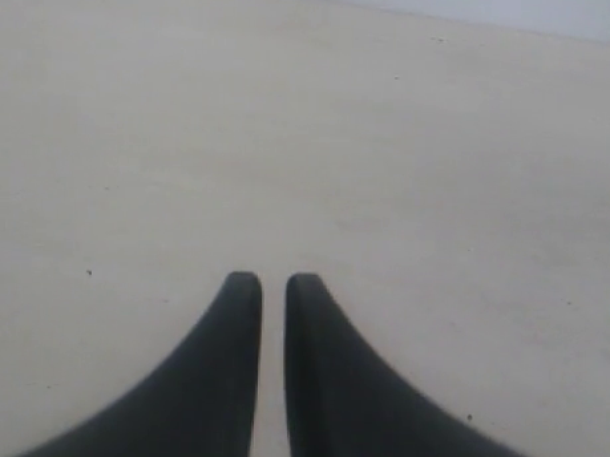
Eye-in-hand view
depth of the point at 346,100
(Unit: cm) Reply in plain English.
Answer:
The point at 346,100 appears at a camera distance of 49 centimeters.
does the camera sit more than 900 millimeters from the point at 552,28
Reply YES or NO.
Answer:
NO
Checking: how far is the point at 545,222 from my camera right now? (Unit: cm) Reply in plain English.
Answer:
The point at 545,222 lies at roughly 41 centimeters from the camera.
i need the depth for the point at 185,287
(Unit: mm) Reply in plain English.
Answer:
The distance from the camera to the point at 185,287 is 336 millimeters.
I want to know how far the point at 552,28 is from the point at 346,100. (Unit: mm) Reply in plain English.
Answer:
A string stretched from the point at 552,28 to the point at 346,100 would measure 269 millimeters.
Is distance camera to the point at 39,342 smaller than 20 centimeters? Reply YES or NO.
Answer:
NO
